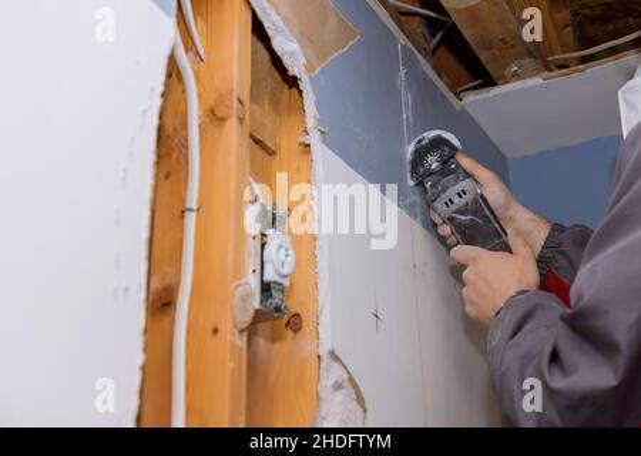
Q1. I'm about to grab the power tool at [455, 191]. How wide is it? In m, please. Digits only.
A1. 0.08

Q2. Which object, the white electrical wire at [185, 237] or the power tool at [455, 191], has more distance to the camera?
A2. power tool

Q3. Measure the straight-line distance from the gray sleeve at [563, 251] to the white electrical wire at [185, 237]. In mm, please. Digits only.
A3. 754

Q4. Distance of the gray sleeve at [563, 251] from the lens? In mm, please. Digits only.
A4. 1599

